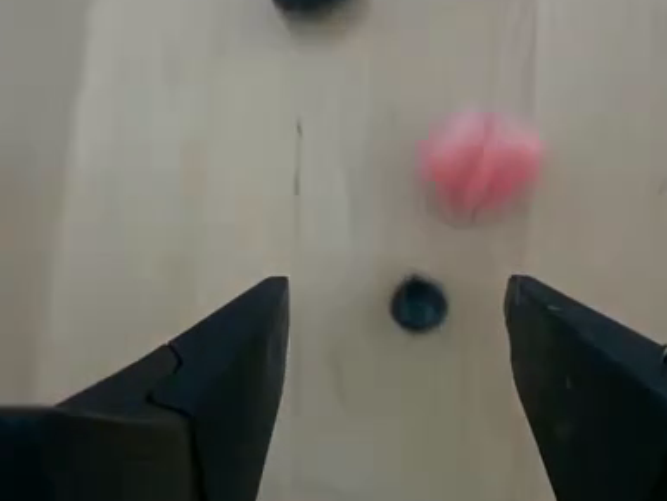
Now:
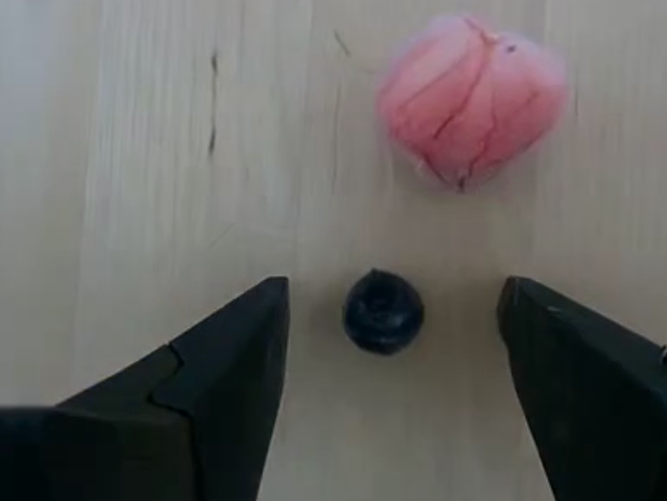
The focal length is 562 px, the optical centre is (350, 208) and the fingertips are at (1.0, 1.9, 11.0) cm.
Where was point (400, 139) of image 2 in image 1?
[433, 184]
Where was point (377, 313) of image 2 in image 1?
[414, 303]
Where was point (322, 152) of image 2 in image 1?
[376, 193]
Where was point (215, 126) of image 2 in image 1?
[299, 174]
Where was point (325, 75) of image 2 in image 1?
[378, 140]
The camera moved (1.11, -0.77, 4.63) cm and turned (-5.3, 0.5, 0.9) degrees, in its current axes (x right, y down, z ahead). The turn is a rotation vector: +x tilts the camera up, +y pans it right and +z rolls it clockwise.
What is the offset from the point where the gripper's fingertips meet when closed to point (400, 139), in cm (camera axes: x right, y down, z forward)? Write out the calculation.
Match in image 1: (433, 184)
Lens distortion: small
With the camera's turn undone = (433, 184) rotated by (5.3, -0.5, -0.9) degrees = (428, 130)
Parallax in x = 428 − 400 = 28 px
Pixels from centre = 428 − 350 = 78 px
Depth = (focal length × move right − pixels from centre × move ahead) ÷ parallax = (562 × 1.11 − 78 × 4.63) ÷ 28 = (623.82 − 361.14) ÷ 28 = 262.68 ÷ 28 = 9.4 cm
Right of the camera = (x − centre x) × depth ÷ focal length = (400 − 350) × 9.4 ÷ 562 = 0.8 cm
Down from the camera = (y − centre y) × depth ÷ focal length = (139 − 208) × 9.4 ÷ 562 = -1.2 cm
From the fingertips = (right, down, depth) − fingertips = (0.8, -1.2, 9.4) − (1.0, 1.9, 11.0) = (-0.2, -3.1, -1.6) cm
Is that point where the fingertips would close? no
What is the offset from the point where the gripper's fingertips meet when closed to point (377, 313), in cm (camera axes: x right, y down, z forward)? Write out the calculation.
Match in image 1: (414, 303)
Lens distortion: small
With the camera's turn undone = (414, 303) rotated by (5.3, -0.5, -0.9) degrees = (409, 249)
Parallax in y = 249 − 313 = -64 px
Pixels from centre = 249 − 208 = 41 px
Depth = (focal length × move down − pixels from centre × move ahead) ÷ parallax = (562 × (-0.77) − 41 × 4.63) ÷ (-64) = (-432.74 − 189.83) ÷ (-64) = -622.57 ÷ (-64) = 9.7 cm
Right of the camera = (x − centre x) × depth ÷ focal length = (377 − 350) × 9.7 ÷ 562 = 0.5 cm
Down from the camera = (y − centre y) × depth ÷ focal length = (313 − 208) × 9.7 ÷ 562 = 1.8 cm
From the fingertips = (right, down, depth) − fingertips = (0.5, 1.8, 9.7) − (1.0, 1.9, 11.0) = (-0.5, -0.1, -1.3) cm
Is that point where the fingertips would close? yes
